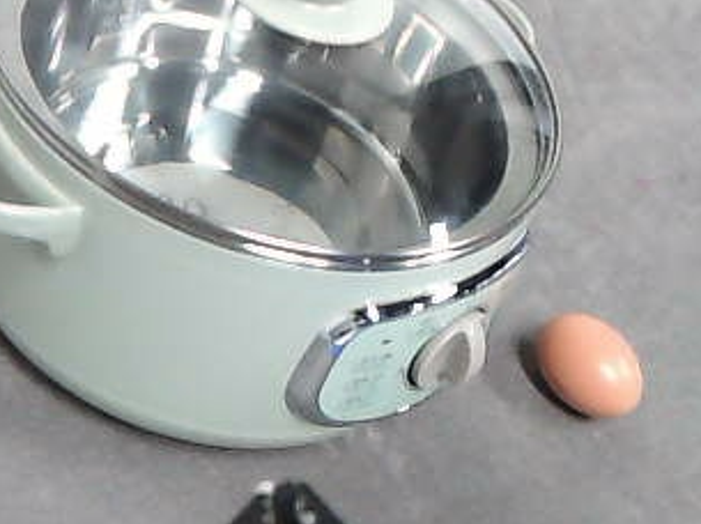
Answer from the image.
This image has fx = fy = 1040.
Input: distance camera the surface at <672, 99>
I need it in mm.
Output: 764
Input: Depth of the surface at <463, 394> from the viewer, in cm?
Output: 51.2
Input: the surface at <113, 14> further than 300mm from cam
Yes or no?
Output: yes
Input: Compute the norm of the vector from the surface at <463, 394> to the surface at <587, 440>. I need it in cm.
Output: 6.5
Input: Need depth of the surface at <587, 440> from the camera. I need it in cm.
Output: 51.7
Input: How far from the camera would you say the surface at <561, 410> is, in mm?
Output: 524
